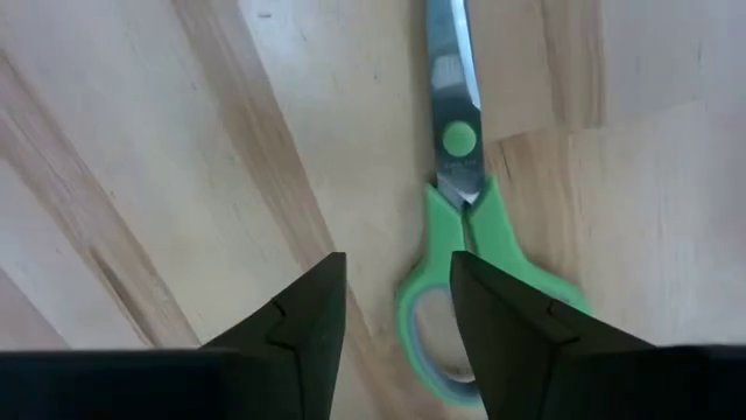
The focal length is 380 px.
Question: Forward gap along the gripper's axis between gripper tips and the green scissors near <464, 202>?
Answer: About 1.1 inches.

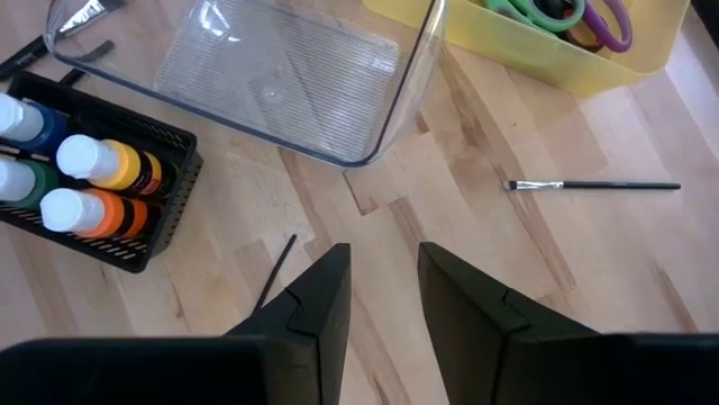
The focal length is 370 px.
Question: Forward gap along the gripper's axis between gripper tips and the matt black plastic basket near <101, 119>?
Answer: About 8.5 inches.

